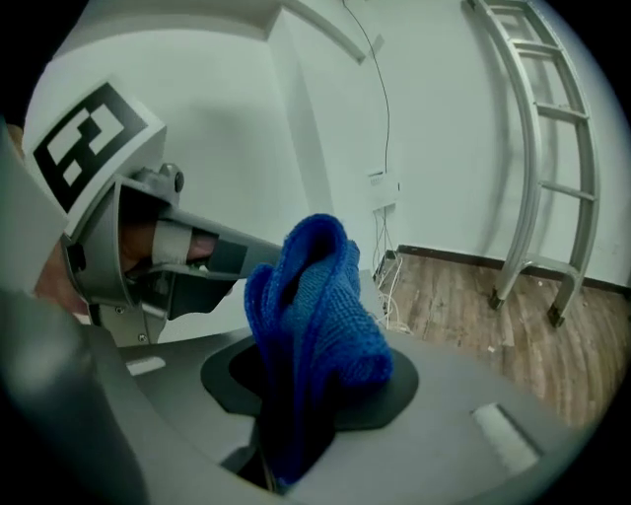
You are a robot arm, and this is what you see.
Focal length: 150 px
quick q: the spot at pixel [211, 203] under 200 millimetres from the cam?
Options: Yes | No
No
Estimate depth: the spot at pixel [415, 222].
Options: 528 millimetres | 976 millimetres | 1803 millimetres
976 millimetres
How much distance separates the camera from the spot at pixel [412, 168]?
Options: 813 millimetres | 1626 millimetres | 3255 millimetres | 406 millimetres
813 millimetres
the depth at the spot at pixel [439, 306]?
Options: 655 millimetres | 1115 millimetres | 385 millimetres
655 millimetres
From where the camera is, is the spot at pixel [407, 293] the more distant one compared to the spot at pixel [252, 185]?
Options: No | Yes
Yes
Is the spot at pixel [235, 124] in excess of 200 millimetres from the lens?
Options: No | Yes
Yes
